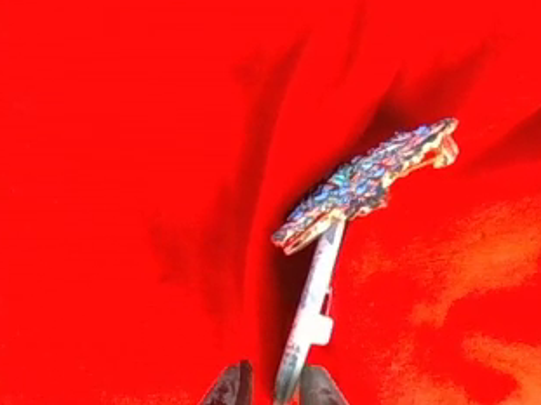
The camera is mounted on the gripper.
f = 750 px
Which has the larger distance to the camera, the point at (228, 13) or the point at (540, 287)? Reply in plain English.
The point at (540, 287) is deeper.

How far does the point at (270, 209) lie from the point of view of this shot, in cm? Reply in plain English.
Roughly 16.0 cm.

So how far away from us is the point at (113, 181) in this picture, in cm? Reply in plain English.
The point at (113, 181) sits about 15.7 cm away.

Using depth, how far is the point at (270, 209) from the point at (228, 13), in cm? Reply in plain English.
I'd say 4.0 cm.

